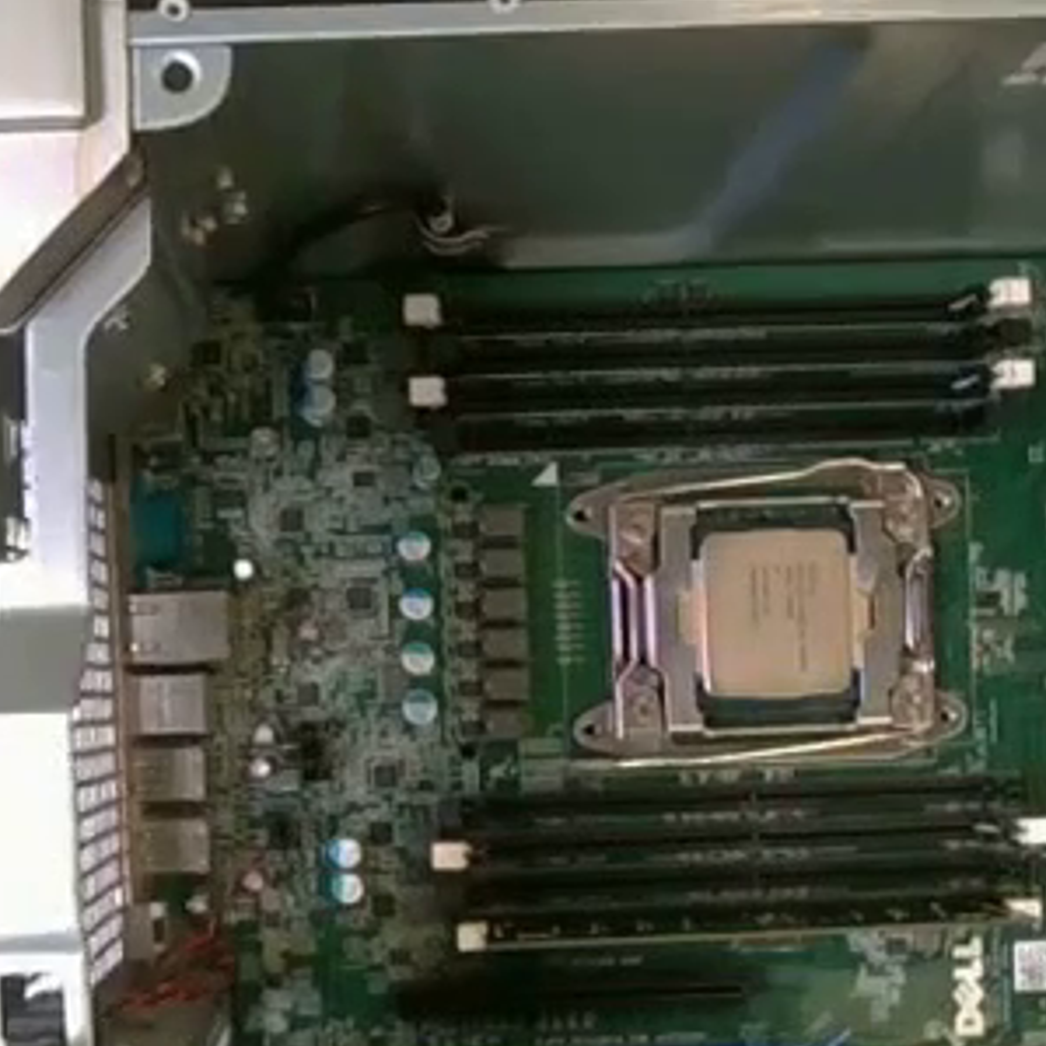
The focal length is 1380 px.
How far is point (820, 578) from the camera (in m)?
0.35
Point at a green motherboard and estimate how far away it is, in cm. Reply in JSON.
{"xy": [977, 942], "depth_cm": 35.9}
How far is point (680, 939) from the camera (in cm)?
35.8
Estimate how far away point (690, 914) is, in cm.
35.5
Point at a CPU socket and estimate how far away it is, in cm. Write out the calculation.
Pixel: (774, 592)
Edges: (613, 617), (931, 606)
Size in the image = √((931 - 613)² + (617 - 606)²) = 318 px
Real size ≈ 8.2 cm
Depth = focal length × real size / size in the image = 1380 × 8.2 / 318 = 35.6 cm
